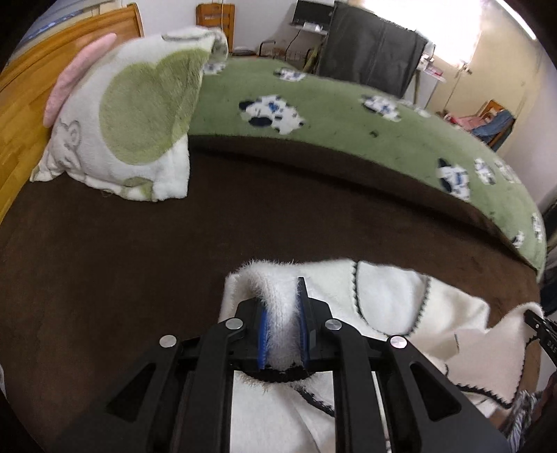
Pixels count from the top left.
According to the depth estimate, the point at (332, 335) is 7 cm from the camera.
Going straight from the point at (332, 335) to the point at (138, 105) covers 41 cm.
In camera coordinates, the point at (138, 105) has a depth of 26 cm.
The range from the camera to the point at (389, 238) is 36 cm.
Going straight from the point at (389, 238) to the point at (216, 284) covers 31 cm.
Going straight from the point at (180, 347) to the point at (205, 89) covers 43 cm.
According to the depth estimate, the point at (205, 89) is 34 cm from the camera.
